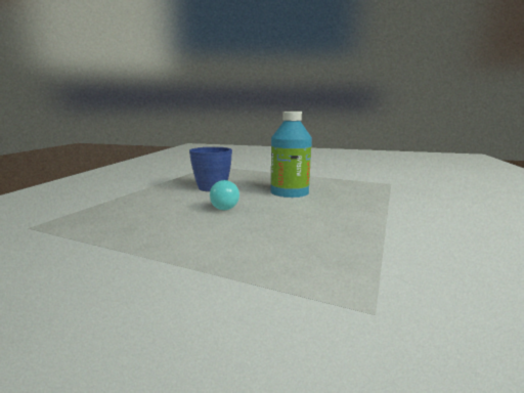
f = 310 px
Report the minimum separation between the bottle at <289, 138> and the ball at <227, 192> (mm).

83

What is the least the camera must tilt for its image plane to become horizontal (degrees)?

73

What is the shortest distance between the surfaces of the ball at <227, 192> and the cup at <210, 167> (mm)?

67

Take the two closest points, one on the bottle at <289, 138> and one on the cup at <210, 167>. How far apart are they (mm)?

70

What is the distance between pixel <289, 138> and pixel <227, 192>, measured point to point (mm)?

136

